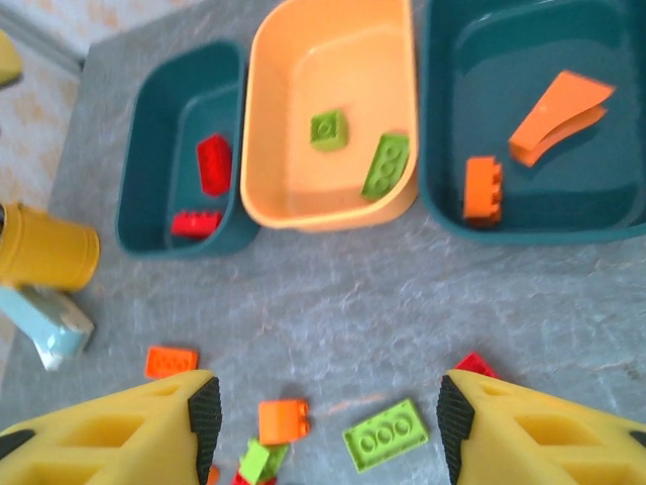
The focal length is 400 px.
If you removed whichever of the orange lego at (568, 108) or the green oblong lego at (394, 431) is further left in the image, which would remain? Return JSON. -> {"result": "the orange lego"}
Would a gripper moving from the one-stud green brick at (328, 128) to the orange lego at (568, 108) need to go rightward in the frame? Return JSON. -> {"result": "yes"}
